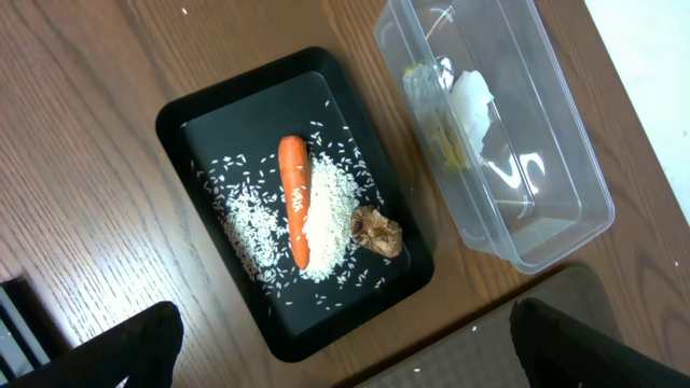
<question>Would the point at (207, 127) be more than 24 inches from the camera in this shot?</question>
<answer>no</answer>
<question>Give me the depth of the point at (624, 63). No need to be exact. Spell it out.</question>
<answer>nineteen inches</answer>
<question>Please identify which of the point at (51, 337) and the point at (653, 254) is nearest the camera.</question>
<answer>the point at (51, 337)</answer>
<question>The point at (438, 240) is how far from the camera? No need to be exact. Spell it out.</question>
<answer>sixteen inches</answer>
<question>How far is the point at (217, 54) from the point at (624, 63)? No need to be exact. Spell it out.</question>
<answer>twenty-one inches</answer>
